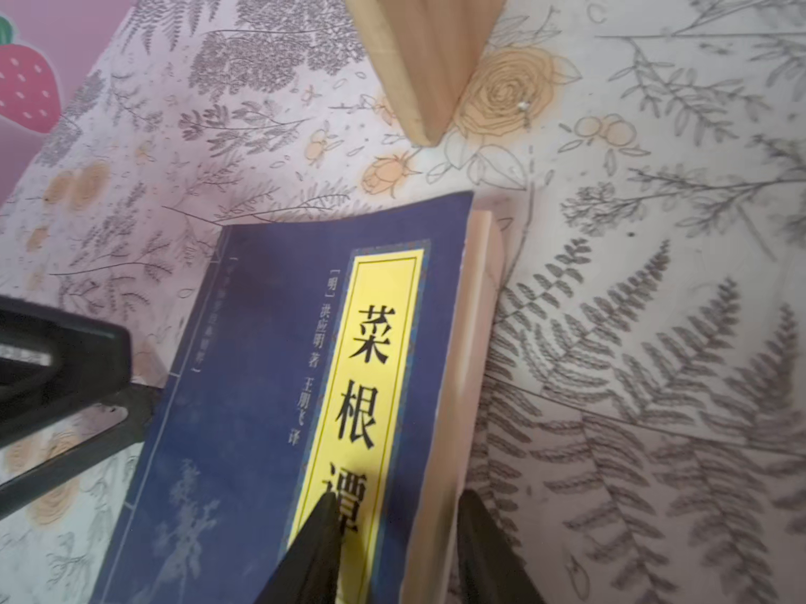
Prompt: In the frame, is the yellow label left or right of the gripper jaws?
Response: left

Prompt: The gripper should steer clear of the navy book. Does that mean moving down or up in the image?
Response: down

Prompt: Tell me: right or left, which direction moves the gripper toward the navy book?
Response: left

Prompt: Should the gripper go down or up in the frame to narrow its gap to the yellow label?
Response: up

